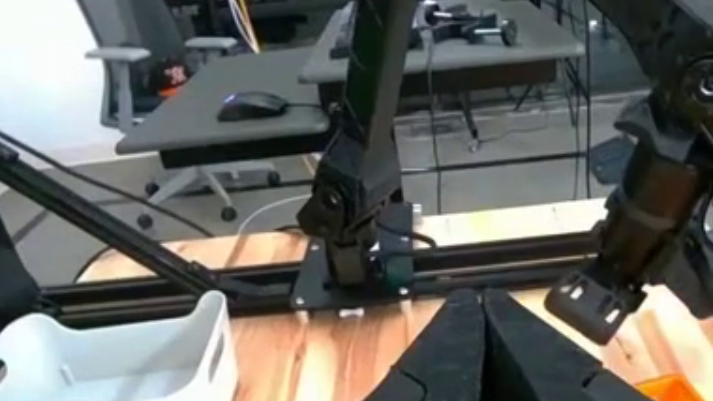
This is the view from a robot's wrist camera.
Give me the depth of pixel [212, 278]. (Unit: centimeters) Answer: Looks like 65.3 centimeters.
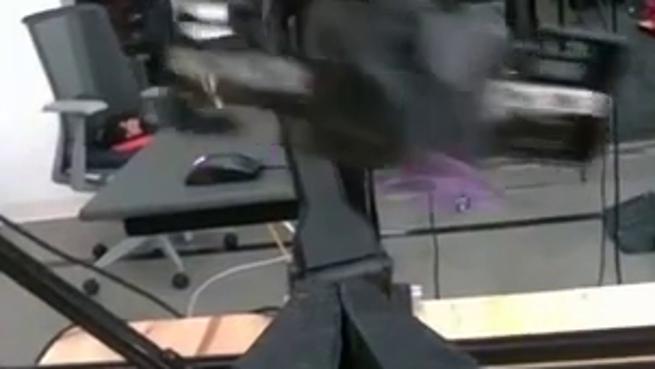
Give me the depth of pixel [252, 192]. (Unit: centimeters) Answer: Looks like 104.6 centimeters.
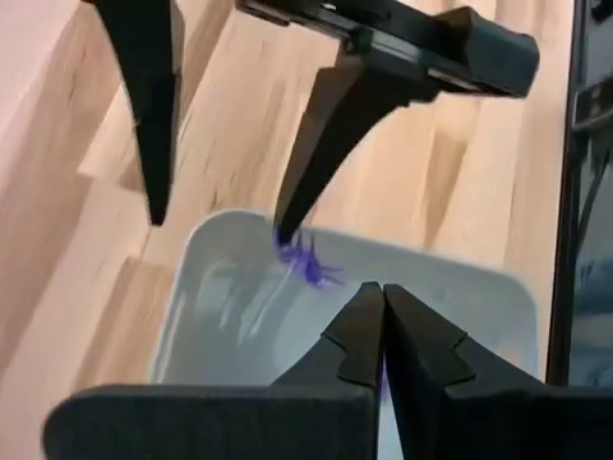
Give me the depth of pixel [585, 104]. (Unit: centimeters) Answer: Looks like 39.0 centimeters.
